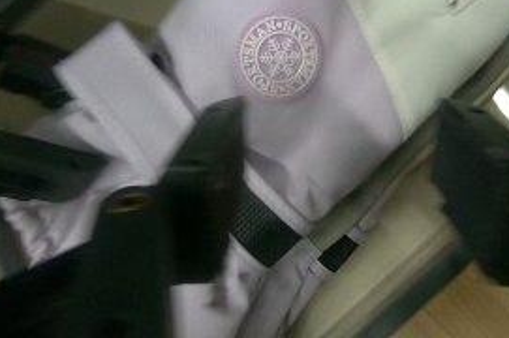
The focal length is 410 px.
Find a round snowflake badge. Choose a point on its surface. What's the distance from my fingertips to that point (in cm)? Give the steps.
Where the fingertips would meet: at (332, 136), depth ≈ 11.2 cm
Round snowflake badge: at (278, 47), depth ≈ 12.6 cm
Forward = object depth - fingertip depth = 12.6 - 11.2 = 1.4 cm
Right of the fingertips ≈ -1.5 cm
Down from the fingertips ≈ -2.6 cm
Distance = √(forward² + right² + down²) = √(1.4² + (-1.5)² + (-2.6)²) = 3.3 cm
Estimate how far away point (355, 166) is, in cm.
12.6
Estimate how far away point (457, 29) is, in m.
0.127
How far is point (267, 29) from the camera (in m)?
0.126
